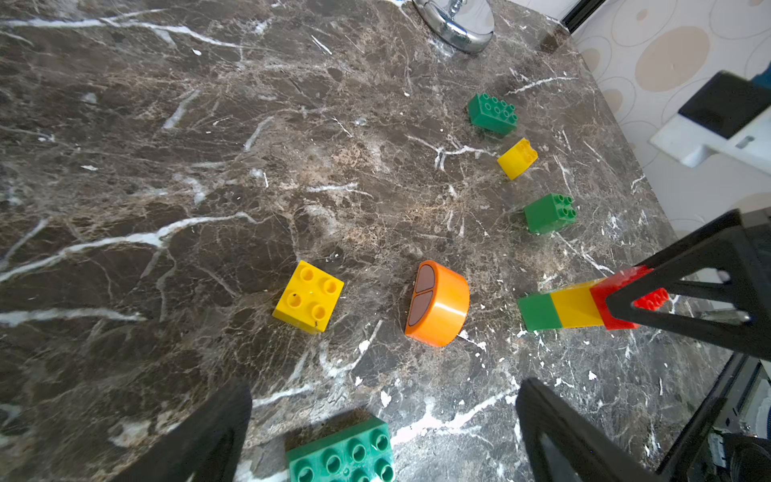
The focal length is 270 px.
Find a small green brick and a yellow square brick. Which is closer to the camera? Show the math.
Small green brick: pixel (351, 456), depth ≈ 16.2 cm
Yellow square brick: pixel (574, 303), depth ≈ 23.3 cm
Comparison: 16.2 < 23.3
Closer: small green brick
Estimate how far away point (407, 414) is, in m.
0.206
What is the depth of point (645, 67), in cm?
57.3
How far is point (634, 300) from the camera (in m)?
0.185
